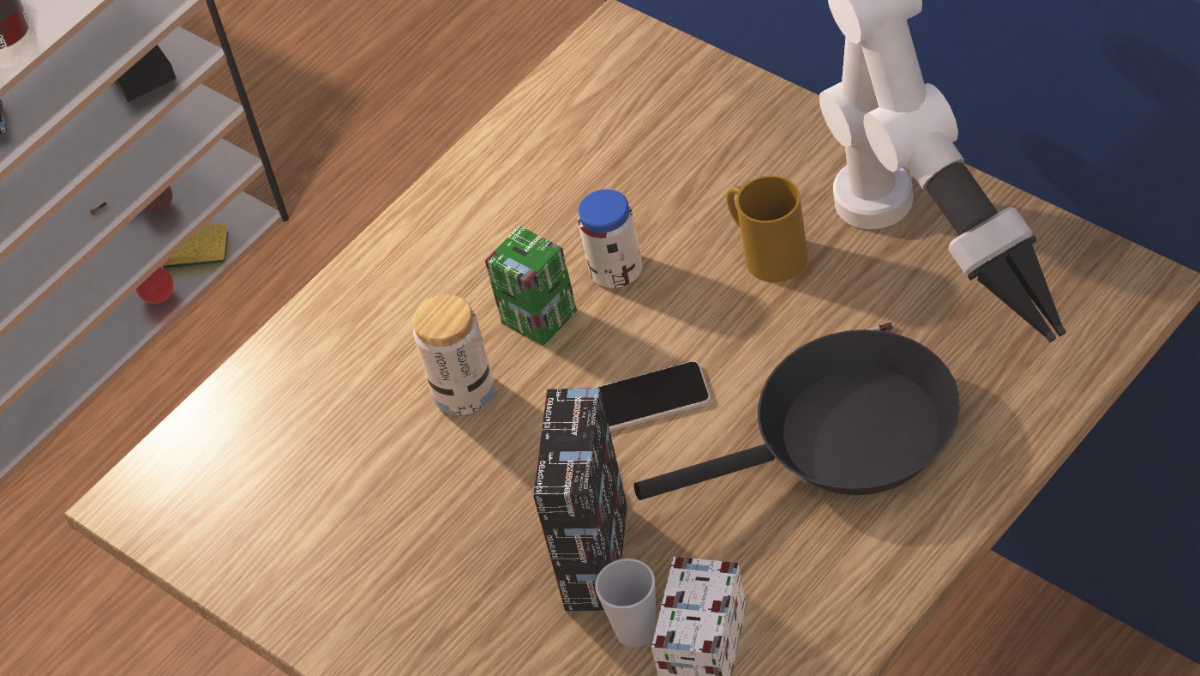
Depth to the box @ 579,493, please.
approx. 3.03 meters

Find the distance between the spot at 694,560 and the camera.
approx. 3.12 meters

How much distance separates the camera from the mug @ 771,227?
approx. 3.40 meters

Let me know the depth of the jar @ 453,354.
approx. 3.32 meters

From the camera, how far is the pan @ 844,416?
approx. 3.32 meters

